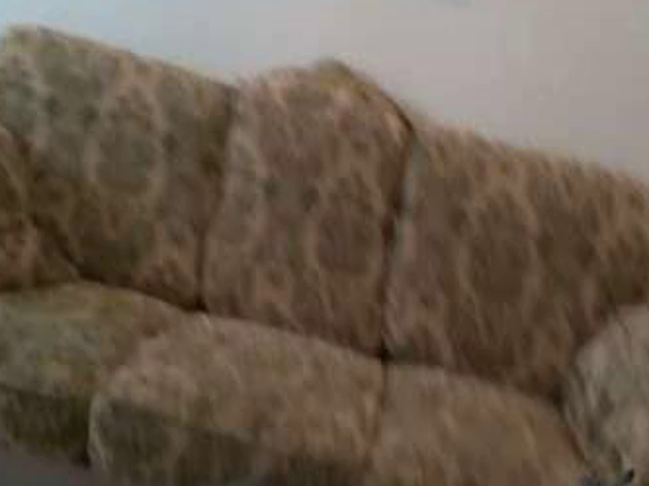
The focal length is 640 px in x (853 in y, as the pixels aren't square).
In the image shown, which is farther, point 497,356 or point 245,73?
point 245,73

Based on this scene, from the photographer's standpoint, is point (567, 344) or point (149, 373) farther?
point (567, 344)

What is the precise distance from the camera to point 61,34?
2025mm

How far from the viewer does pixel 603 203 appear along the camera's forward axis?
177.5 cm

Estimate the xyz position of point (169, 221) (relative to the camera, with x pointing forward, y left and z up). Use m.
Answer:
(1.931, 0.453, 0.046)

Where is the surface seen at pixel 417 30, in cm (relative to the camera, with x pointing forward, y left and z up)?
(212.7, -31.2, 53.1)

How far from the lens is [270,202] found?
6.264 ft

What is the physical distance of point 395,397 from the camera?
5.128 feet

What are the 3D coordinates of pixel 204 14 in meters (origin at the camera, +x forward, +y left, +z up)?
(2.227, 0.400, 0.577)

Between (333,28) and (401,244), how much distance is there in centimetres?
65.7

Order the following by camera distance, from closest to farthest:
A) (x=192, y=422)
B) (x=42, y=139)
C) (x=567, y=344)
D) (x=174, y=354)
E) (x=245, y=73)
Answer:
1. (x=192, y=422)
2. (x=174, y=354)
3. (x=567, y=344)
4. (x=42, y=139)
5. (x=245, y=73)

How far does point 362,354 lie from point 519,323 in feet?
1.485

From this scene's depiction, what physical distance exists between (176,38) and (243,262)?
0.712 metres

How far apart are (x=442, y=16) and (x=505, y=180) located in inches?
21.07

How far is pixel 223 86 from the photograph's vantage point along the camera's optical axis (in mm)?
1997

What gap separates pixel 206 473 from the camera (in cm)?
128.3

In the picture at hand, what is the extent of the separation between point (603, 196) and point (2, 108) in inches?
70.00

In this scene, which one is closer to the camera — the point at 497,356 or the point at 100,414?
the point at 100,414

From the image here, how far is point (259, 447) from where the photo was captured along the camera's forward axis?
1.272 meters

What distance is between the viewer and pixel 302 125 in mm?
1920

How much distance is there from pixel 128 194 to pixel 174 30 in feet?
1.755

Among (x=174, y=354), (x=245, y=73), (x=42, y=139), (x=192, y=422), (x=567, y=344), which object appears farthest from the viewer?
(x=245, y=73)

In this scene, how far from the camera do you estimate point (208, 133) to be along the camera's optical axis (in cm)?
195.6
